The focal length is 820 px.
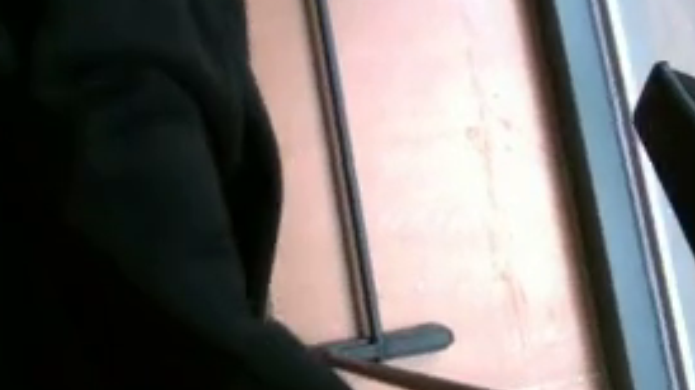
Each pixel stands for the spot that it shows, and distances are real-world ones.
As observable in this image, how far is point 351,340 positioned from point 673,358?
0.508m

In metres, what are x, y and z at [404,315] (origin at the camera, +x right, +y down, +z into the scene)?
(0.079, 0.169, 1.197)

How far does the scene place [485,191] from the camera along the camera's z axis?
1.239 meters

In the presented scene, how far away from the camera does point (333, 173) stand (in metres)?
1.184

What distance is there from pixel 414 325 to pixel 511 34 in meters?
0.466

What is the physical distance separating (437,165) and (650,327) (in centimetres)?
41.9

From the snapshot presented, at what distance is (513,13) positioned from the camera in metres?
1.269

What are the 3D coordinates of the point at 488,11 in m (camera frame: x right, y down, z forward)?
(0.215, -0.285, 1.257)

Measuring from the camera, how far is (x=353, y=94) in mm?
1191

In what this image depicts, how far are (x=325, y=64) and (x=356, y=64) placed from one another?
0.148 ft

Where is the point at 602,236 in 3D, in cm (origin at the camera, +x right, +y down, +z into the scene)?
(38.4, 6.0, 128.2)

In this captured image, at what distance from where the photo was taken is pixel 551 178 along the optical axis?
1.272 m

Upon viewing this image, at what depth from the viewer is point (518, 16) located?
4.169ft

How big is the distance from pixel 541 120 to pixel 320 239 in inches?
15.38

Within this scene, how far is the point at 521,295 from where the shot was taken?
1245mm

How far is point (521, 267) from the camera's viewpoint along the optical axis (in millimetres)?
1248

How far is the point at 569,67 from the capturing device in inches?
50.22
